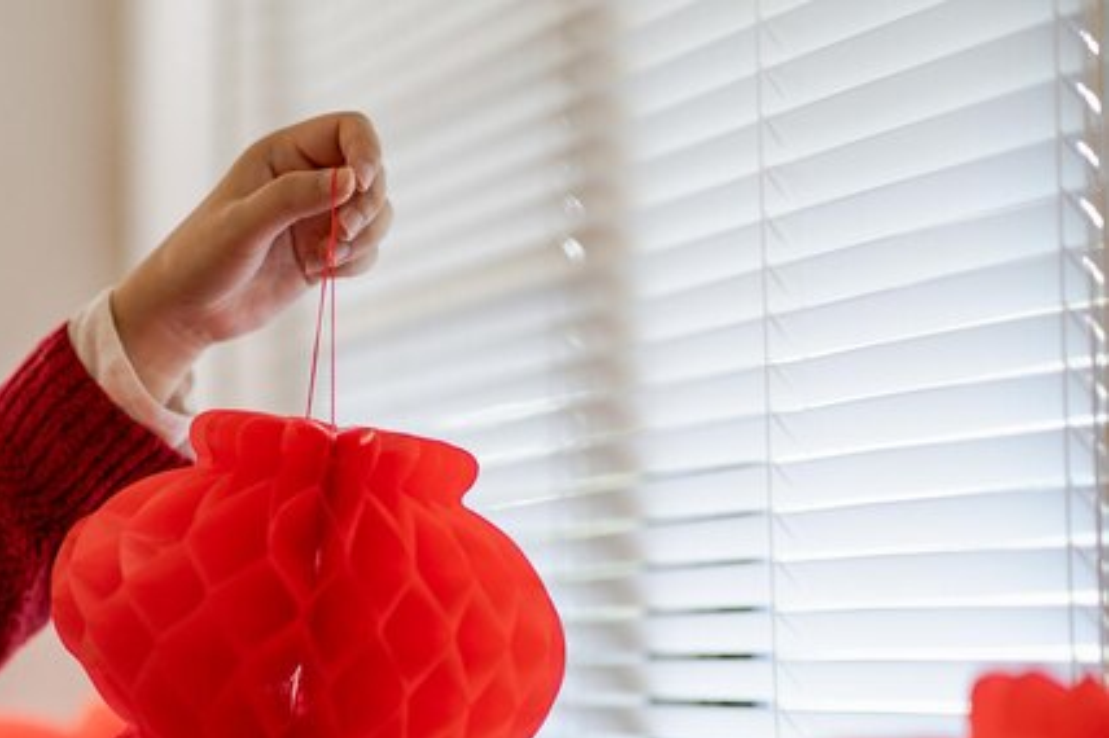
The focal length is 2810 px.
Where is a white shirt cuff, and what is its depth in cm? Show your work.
Location: (125, 376)
Edge pixels: (76, 314), (190, 454)
Size in pixels = sqrt((190 - 76)^2 + (454 - 314)^2) = 181 px
Physical size ≈ 7.4 cm
Depth = focal length * physical size / size in pixels = 2810 * 7.4 / 181 = 114.9 cm
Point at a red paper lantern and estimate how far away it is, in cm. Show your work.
Location: (307, 630)
Edge pixels: (58, 563), (550, 697)
Size in pixels = sqrt((550 - 58)^2 + (697 - 563)^2) = 510 px
Physical size ≈ 17.6 cm
Depth = focal length * physical size / size in pixels = 2810 * 17.6 / 510 = 97.0 cm
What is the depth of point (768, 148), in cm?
125.8
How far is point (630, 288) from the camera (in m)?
1.371
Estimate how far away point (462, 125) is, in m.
1.539
